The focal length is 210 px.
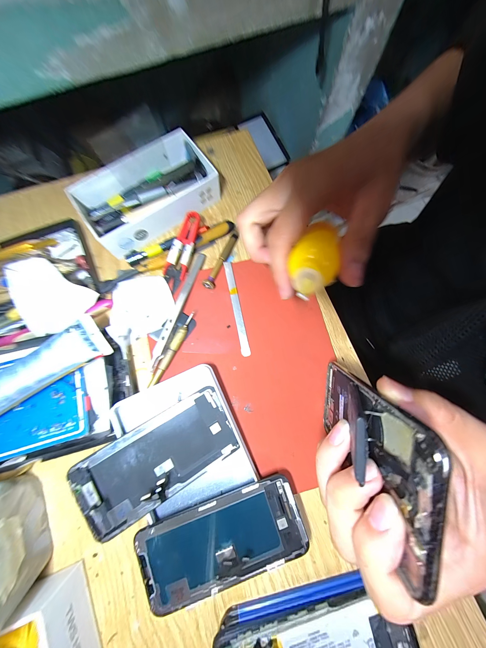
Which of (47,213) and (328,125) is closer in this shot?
(47,213)

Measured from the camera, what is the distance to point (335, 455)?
134mm

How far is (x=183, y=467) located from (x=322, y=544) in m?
0.15

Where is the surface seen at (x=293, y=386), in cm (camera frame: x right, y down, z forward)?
(5.4, 6.7, 22.9)

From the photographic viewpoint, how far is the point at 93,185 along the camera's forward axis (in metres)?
0.25

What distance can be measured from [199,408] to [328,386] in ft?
0.42

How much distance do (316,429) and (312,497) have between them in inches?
2.57

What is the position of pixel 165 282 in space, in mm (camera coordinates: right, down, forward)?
(-89, -47, 245)

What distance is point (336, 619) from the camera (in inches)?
7.00

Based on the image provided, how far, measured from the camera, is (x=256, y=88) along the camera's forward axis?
2.180 ft

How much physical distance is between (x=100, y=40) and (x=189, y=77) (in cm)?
44.4

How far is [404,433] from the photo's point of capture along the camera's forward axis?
0.10 meters

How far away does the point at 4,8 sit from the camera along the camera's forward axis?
23.3 cm

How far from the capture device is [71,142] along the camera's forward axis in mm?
729

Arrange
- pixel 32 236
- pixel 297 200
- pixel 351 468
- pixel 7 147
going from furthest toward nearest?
pixel 7 147 > pixel 32 236 > pixel 297 200 > pixel 351 468

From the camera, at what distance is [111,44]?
28.3 cm

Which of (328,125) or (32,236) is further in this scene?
(328,125)

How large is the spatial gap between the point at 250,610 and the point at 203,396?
0.19 metres

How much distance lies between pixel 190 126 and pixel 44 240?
99.4cm

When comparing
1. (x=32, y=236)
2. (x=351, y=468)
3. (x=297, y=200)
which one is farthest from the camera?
(x=32, y=236)

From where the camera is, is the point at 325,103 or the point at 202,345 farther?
the point at 325,103

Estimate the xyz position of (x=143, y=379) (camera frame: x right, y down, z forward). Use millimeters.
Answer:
(-108, 60, 232)

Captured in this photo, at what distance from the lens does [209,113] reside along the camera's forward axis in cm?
86.1
